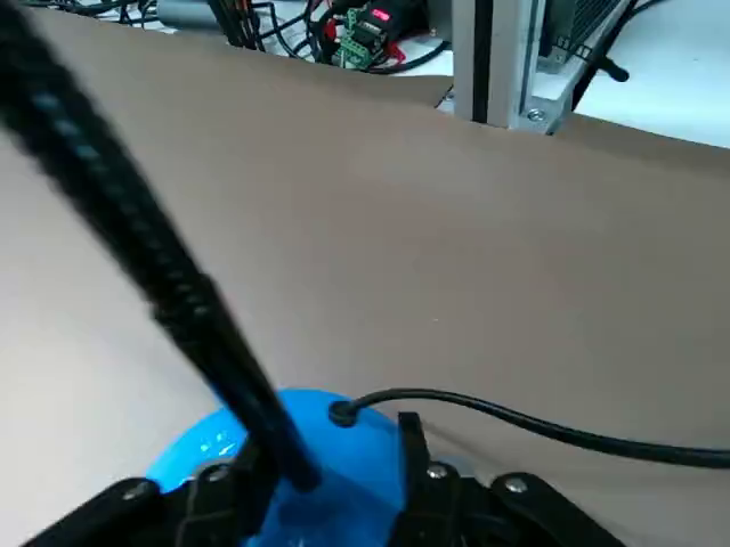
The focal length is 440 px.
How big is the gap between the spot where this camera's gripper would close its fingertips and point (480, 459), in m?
0.060

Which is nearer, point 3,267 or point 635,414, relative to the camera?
point 635,414

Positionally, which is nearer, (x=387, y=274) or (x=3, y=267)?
(x=387, y=274)

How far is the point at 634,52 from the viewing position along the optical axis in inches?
12.54

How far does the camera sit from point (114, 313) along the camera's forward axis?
0.251m

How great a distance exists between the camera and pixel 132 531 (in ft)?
0.313

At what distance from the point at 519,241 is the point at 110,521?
0.206 meters

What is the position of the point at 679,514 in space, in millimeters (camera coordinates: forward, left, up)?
(153, -109, -84)

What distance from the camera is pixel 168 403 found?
0.212m

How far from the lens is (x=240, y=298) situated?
242 mm

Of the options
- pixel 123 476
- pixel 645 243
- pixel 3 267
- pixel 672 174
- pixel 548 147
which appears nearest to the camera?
pixel 123 476

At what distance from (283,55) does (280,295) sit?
11.11 inches

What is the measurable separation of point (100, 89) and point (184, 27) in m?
0.124

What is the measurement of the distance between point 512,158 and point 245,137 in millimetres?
191

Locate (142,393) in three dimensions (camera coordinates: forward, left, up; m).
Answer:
(0.218, 0.111, -0.059)

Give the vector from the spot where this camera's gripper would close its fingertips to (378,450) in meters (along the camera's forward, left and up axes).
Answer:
(0.002, -0.013, -0.008)

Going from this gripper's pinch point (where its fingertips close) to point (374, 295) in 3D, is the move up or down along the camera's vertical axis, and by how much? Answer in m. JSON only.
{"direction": "up", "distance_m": 0.044}

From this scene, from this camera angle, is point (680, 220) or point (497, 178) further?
point (497, 178)

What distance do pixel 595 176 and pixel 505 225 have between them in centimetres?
6.2

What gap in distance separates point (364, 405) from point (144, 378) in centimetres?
12.1

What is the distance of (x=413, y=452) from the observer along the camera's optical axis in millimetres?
117

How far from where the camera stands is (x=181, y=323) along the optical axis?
6.8 centimetres

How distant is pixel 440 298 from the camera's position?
0.721 ft

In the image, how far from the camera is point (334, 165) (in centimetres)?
29.2

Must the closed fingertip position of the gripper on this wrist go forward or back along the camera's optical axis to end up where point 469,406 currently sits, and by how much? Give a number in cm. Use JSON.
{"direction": "forward", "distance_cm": 2.9}

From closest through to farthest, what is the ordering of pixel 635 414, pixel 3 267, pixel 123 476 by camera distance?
1. pixel 635 414
2. pixel 123 476
3. pixel 3 267

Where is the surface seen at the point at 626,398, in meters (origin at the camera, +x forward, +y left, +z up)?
(0.178, -0.106, -0.050)
